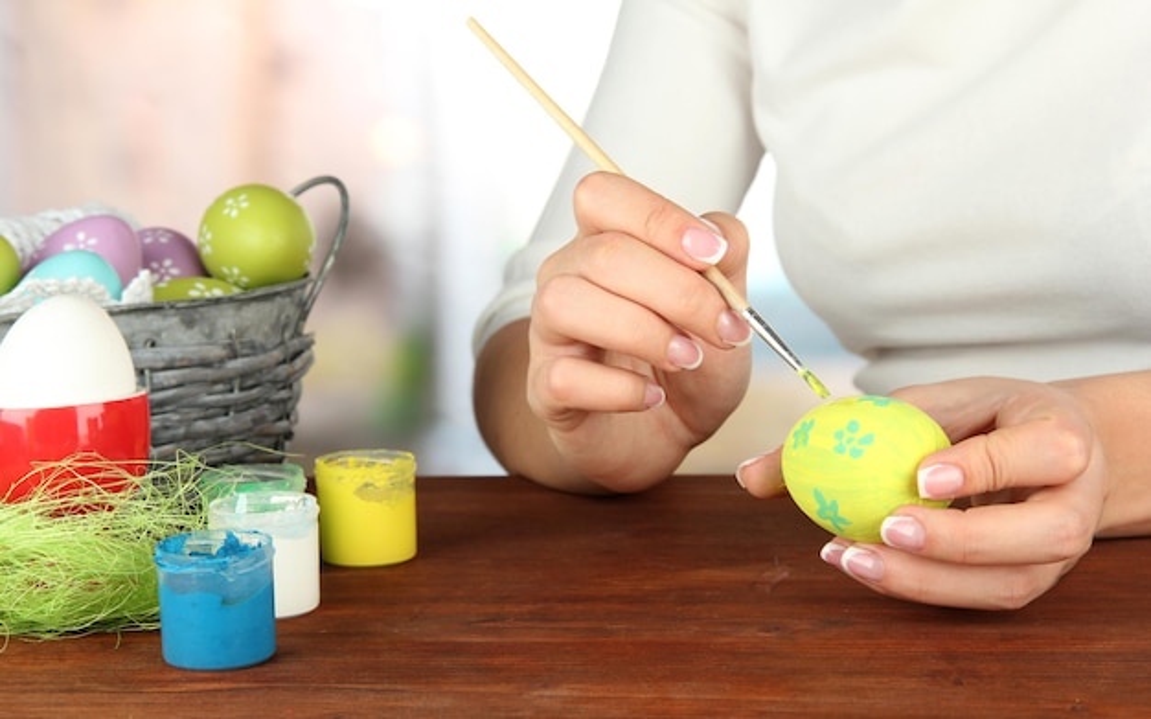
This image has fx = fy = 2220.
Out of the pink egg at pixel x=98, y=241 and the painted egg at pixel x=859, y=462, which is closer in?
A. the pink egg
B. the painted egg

B

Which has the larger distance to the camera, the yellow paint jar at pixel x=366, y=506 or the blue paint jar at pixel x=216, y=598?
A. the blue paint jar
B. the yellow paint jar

B

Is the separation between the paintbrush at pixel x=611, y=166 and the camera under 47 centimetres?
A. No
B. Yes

A

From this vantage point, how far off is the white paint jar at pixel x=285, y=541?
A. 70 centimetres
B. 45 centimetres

A

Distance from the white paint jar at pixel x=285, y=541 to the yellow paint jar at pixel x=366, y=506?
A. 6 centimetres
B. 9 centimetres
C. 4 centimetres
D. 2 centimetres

A

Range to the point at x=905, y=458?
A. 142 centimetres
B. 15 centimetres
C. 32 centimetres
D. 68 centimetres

D

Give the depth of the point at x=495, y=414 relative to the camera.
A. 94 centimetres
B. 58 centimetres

A

